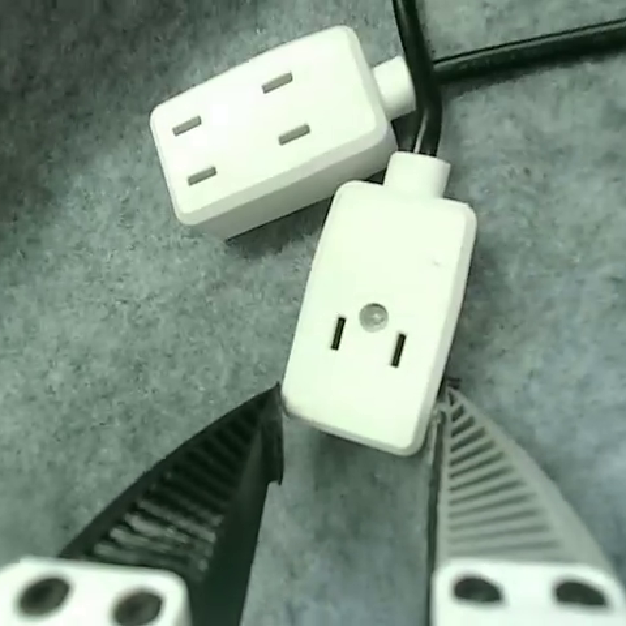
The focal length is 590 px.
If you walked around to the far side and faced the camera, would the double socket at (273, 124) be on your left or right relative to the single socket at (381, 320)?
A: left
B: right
B
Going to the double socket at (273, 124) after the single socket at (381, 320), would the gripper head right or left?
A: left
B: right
A
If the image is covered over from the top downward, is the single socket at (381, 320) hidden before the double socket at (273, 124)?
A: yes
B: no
B
